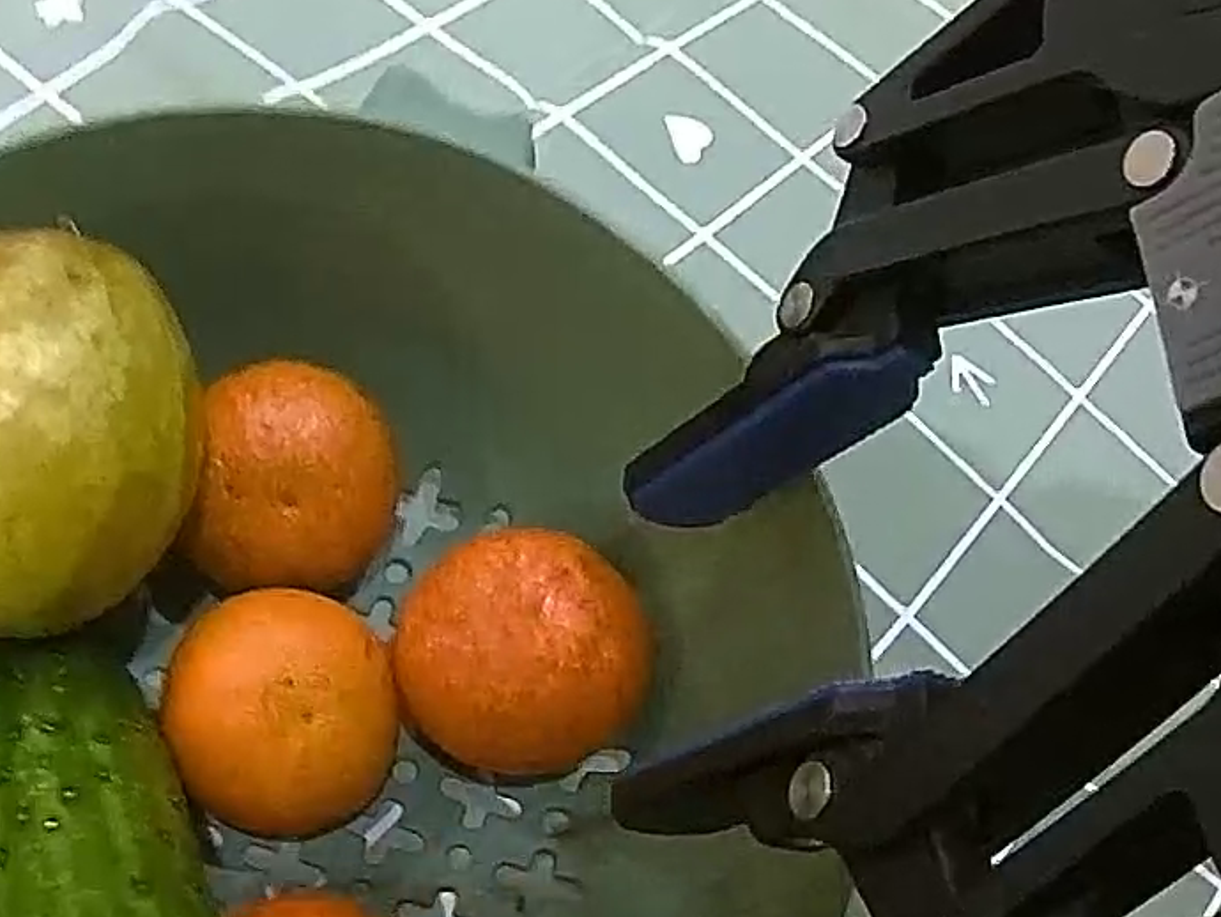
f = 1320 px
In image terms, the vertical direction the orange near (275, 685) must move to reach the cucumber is down.
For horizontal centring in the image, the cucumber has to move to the right.
